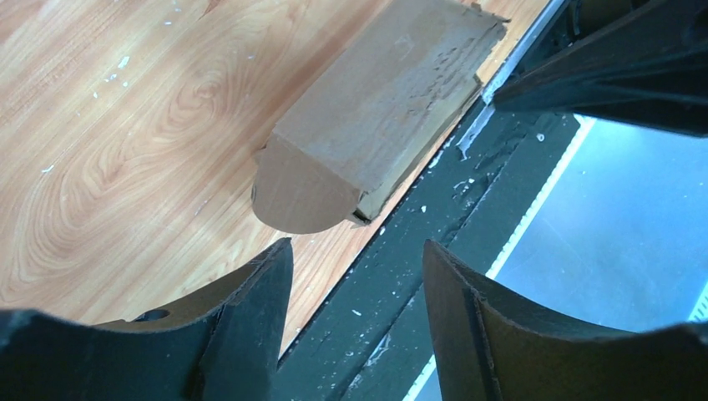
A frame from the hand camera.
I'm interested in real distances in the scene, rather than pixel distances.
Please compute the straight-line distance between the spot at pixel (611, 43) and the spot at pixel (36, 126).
28.6 centimeters

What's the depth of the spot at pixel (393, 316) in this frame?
31.3 centimeters

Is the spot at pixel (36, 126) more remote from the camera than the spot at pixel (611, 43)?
yep

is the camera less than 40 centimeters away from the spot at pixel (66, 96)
yep

